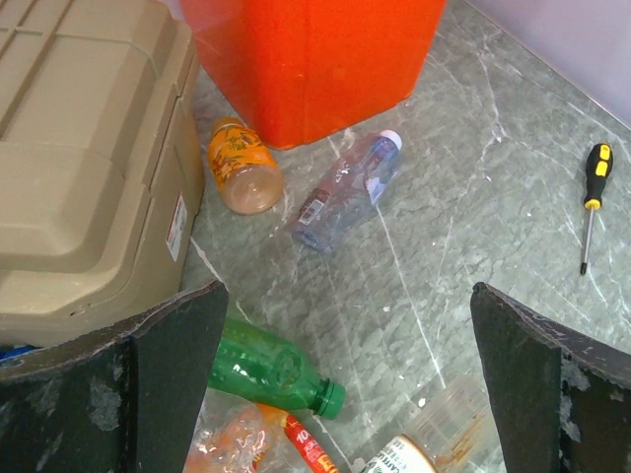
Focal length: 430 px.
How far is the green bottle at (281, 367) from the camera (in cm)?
32.9
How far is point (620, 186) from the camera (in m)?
0.568
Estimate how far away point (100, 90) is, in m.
0.247
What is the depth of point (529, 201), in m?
0.532
